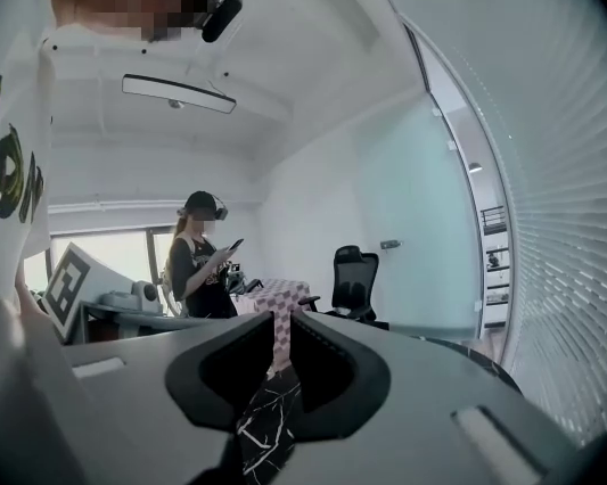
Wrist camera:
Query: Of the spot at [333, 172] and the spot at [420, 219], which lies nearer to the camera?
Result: spot at [420, 219]
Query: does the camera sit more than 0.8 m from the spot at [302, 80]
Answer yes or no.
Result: Yes
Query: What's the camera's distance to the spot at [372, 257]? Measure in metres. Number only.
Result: 1.55
